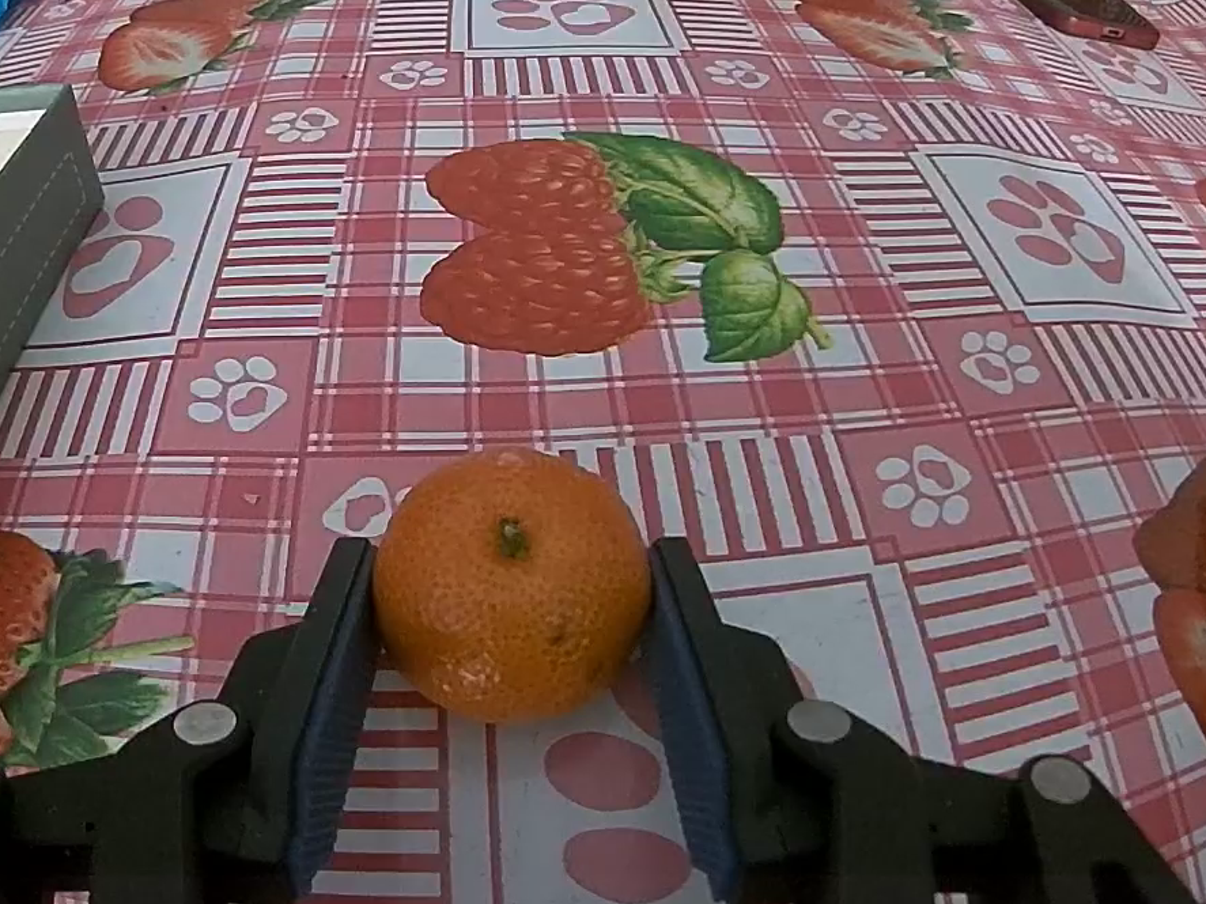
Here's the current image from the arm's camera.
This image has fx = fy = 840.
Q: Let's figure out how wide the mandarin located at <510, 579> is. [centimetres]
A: I'd put it at 3.5 cm.
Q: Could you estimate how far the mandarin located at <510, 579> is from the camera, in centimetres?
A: Depth: 9.7 cm.
